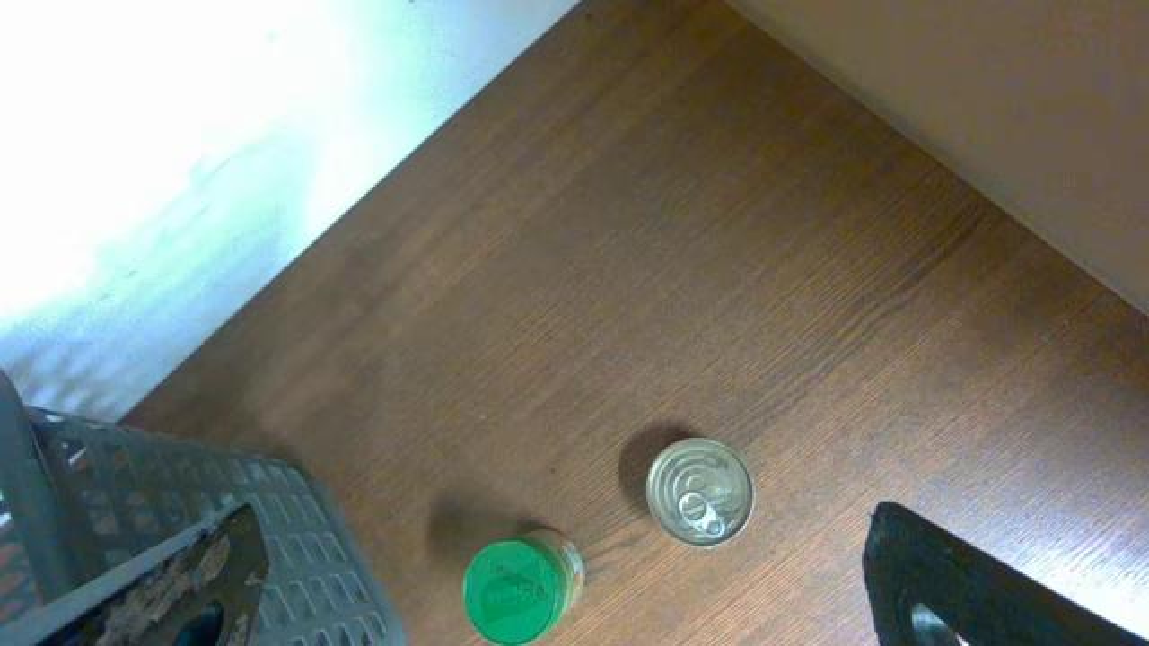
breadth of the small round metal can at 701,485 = 74 mm
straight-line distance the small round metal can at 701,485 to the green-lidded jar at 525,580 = 139 mm
